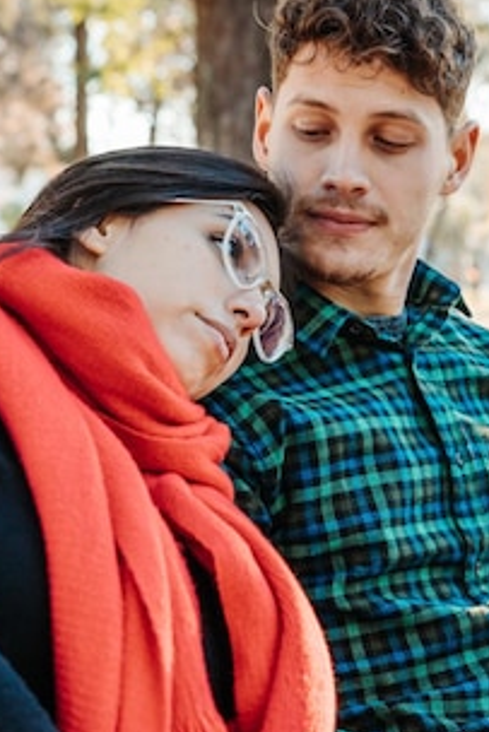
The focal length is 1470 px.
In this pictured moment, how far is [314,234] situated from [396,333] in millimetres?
248

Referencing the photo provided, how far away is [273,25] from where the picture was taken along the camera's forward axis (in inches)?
112

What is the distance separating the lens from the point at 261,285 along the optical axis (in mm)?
2231

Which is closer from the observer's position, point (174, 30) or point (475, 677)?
point (475, 677)

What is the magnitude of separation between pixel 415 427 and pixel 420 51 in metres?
0.67

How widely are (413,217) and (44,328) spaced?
100 cm

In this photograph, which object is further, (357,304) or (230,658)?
(357,304)

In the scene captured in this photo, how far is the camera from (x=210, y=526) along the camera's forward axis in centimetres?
194

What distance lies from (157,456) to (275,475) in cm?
48

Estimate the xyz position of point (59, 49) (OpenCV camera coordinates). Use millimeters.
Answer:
(-4509, -7699, 36120)

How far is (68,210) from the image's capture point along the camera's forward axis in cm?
216

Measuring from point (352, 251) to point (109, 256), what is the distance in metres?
0.73

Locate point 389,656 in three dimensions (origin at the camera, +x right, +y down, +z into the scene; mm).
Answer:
(238, 478, 2395)

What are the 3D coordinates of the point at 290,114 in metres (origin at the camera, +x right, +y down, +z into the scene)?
(0.09, -0.47, 2.74)

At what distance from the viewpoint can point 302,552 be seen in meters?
2.44

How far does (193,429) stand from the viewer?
2045 mm

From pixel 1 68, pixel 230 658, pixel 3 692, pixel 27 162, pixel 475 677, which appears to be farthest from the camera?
pixel 27 162

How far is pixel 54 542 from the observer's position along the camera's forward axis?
1723 mm

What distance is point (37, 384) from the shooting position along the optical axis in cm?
185

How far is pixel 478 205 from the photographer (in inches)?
2547

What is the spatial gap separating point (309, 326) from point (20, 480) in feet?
3.17

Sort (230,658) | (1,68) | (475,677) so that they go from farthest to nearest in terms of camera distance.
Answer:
(1,68)
(475,677)
(230,658)

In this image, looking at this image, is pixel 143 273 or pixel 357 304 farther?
pixel 357 304
